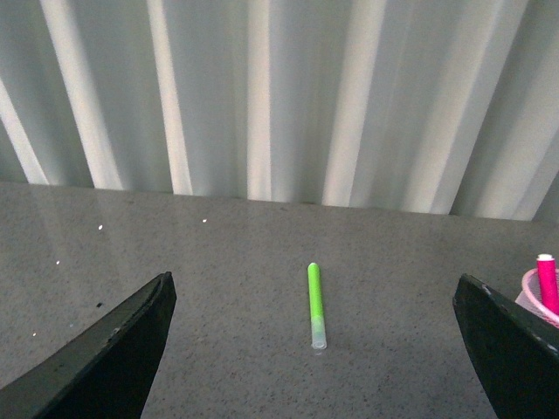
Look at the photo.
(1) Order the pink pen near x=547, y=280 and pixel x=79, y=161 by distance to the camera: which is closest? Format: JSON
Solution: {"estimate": "pink pen near x=547, y=280"}
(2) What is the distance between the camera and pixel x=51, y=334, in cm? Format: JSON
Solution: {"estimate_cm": 39.5}
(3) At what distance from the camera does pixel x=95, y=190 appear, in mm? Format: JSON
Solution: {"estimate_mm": 684}
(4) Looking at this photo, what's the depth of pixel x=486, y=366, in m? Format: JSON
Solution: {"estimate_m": 0.085}
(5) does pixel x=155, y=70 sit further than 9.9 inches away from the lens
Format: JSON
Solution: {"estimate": true}
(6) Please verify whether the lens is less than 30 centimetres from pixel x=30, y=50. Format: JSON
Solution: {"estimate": false}
